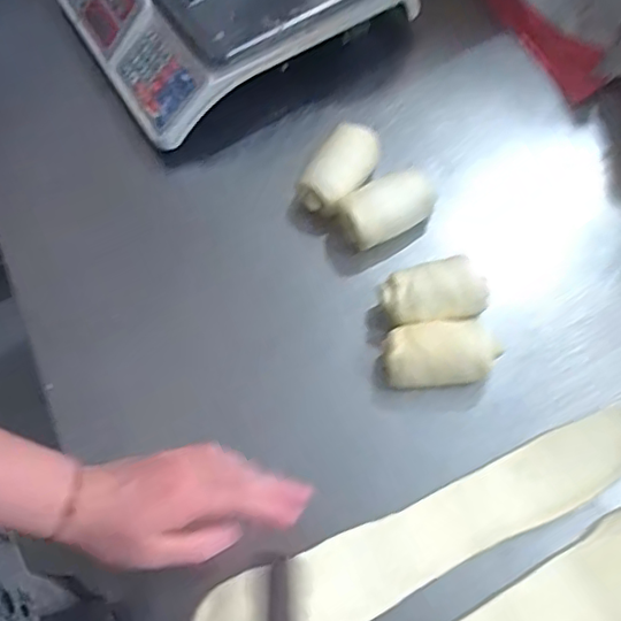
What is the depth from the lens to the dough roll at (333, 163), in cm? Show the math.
Opposite edges: (369, 127), (309, 211)
Physical span across the line of sight ~ 10.3 cm
Span in the image = sqrt((369 - 309)**2 + (211 - 127)**2) = 103 px
Focal length ~ 640 px
Distance = focal length * physical span / span in the image = 640 * 10.3 / 103 = 64.0 cm
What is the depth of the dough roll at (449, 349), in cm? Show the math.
Opposite edges: (382, 361), (503, 350)
Physical span across the line of sight ~ 10.6 cm
Span in the image = sqrt((503 - 382)**2 + (361 - 350)**2) = 121 px
Distance = focal length * physical span / span in the image = 640 * 10.6 / 121 = 56.1 cm
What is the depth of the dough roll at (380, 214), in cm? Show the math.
Opposite edges: (343, 231), (431, 183)
Physical span across the line of sight ~ 9.7 cm
Span in the image = sqrt((431 - 343)**2 + (231 - 183)**2) = 100 px
Distance = focal length * physical span / span in the image = 640 * 9.7 / 100 = 62.1 cm
